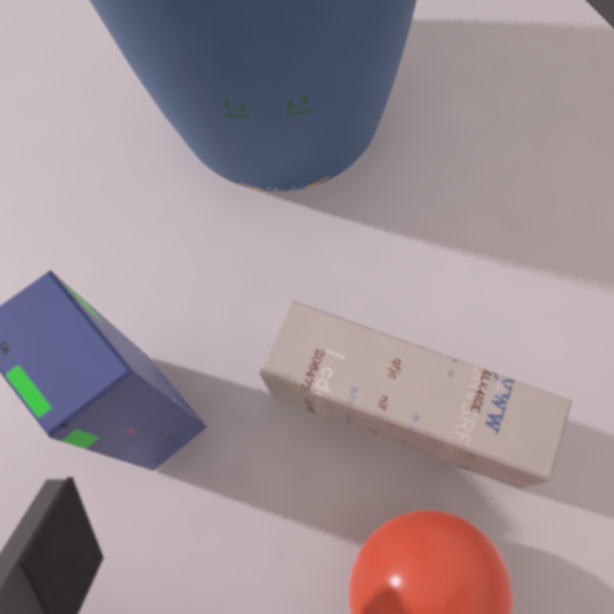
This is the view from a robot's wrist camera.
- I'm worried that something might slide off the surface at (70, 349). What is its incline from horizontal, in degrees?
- 0 degrees
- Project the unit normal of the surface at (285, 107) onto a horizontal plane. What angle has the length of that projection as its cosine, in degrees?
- 5 degrees
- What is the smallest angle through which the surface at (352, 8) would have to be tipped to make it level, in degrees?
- 86 degrees
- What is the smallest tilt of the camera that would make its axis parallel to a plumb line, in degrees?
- 21 degrees
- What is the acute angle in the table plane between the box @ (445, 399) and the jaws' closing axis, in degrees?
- 20 degrees
